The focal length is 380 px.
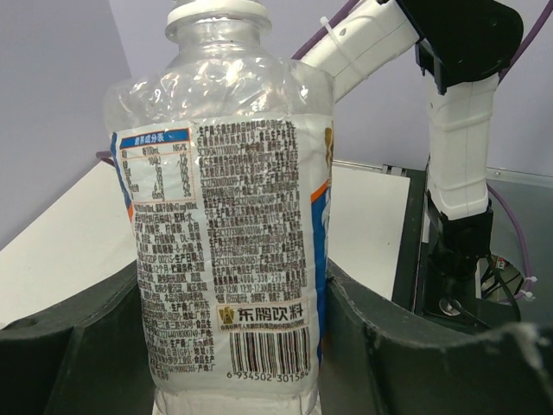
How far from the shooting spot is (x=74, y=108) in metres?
0.787

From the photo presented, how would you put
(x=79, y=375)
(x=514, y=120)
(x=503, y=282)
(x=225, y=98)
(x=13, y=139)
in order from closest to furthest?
(x=79, y=375)
(x=225, y=98)
(x=503, y=282)
(x=13, y=139)
(x=514, y=120)

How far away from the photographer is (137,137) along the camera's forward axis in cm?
8.7

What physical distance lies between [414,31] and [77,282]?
0.608 meters

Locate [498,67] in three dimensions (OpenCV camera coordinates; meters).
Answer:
(0.198, -0.125, 0.345)

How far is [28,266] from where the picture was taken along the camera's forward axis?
0.642m

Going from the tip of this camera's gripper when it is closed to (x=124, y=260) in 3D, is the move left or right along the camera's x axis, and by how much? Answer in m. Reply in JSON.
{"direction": "left", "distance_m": 0.255}

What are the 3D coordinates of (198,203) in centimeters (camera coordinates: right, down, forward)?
(-1.8, -0.1, 8.6)

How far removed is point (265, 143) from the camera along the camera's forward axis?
0.277ft

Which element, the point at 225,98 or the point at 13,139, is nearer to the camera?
the point at 225,98

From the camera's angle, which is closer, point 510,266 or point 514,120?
point 510,266

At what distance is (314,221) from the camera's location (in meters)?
0.093

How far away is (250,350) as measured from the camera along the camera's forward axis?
9.1 cm

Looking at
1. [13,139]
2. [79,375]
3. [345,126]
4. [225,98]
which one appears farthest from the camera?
[345,126]

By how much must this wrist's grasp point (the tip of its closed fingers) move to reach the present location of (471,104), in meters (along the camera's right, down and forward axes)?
(0.208, -0.121, 0.235)

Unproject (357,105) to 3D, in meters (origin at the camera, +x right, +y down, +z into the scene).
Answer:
(0.168, -0.212, 0.796)

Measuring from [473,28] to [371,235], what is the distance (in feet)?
1.319

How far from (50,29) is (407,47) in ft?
2.254

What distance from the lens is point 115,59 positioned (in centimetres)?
87.1

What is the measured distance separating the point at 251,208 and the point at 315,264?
0.075 ft

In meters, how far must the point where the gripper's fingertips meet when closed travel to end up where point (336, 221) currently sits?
0.562

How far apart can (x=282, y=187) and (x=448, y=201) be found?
17.36 inches

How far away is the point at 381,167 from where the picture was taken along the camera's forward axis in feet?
2.747

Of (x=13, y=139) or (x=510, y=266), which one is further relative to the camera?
(x=13, y=139)

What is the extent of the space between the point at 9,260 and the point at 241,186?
0.756 m

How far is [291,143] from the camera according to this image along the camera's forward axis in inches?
3.40

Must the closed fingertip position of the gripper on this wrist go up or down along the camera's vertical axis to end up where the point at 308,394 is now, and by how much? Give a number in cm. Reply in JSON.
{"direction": "down", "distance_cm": 2.8}
